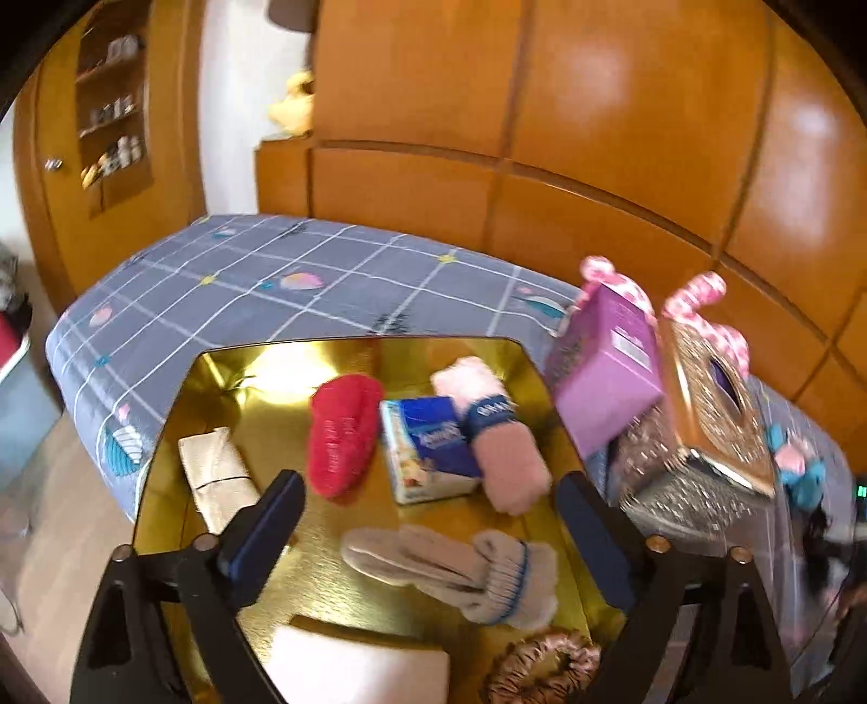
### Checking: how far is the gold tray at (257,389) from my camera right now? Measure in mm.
I'd estimate 267 mm.

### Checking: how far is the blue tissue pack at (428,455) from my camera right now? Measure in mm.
I'd estimate 204 mm.

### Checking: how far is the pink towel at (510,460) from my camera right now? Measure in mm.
I'd estimate 201 mm.

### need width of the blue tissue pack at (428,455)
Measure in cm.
5.3 cm wide.

